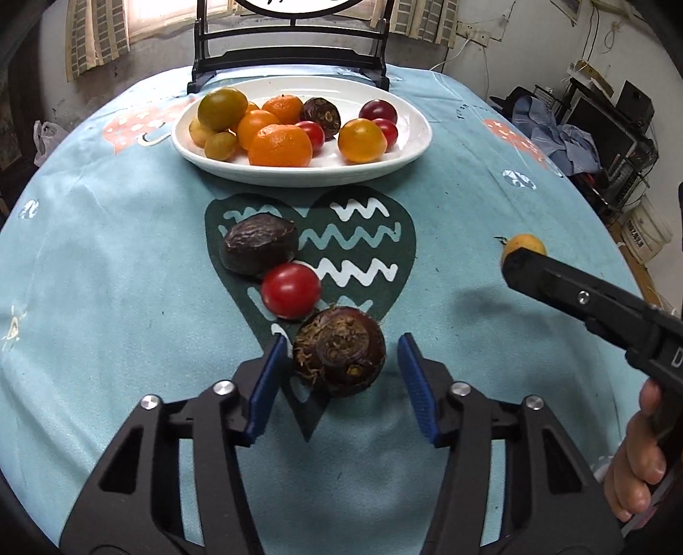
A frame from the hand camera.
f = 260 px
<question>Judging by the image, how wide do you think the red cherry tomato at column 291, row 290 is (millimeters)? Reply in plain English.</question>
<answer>The red cherry tomato at column 291, row 290 measures 27 millimeters across.</answer>
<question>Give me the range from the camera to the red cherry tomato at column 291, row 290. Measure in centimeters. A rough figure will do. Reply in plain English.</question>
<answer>The red cherry tomato at column 291, row 290 appears at a camera distance of 12 centimeters.</answer>
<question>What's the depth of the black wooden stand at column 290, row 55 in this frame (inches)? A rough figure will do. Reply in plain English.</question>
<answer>In this image, the depth of the black wooden stand at column 290, row 55 is roughly 14 inches.</answer>
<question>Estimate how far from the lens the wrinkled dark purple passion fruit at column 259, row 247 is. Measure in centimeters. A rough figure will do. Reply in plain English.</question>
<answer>In this image, the depth of the wrinkled dark purple passion fruit at column 259, row 247 is roughly 12 centimeters.</answer>
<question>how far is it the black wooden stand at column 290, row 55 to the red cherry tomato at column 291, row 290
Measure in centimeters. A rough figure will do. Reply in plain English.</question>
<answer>The actual distance between the black wooden stand at column 290, row 55 and the red cherry tomato at column 291, row 290 is close to 48 centimeters.</answer>
